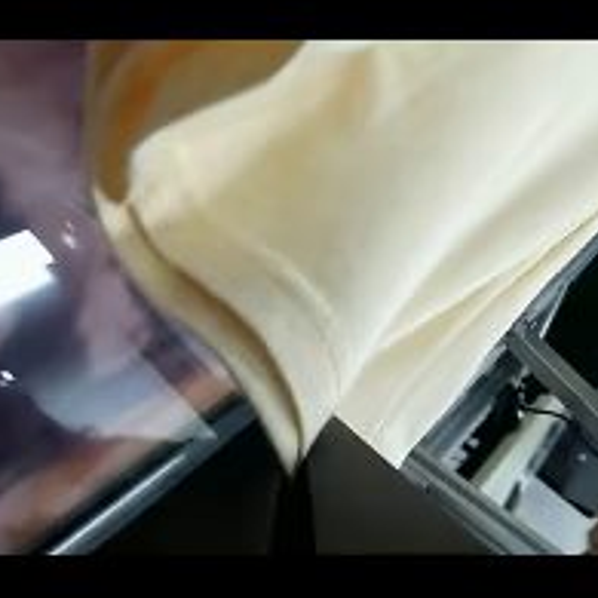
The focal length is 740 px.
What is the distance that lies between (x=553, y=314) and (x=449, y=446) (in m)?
0.175

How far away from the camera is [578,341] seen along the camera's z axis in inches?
29.74

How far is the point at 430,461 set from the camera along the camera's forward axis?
20.06 inches

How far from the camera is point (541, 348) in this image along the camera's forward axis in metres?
0.616

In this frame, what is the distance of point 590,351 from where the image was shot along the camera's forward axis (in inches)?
29.48

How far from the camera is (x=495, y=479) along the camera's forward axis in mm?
936

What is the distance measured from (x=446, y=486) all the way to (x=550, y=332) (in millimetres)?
333

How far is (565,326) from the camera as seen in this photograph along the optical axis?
0.760m

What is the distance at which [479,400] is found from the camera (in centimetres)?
73.8

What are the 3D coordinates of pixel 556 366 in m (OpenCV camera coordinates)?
(0.209, 0.055, 0.598)

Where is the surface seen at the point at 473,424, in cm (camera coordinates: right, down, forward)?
(17.7, 12.8, 74.8)

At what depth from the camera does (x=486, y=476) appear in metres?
0.864

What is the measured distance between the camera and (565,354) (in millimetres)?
770

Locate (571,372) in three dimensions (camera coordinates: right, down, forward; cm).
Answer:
(22.3, 6.0, 60.4)
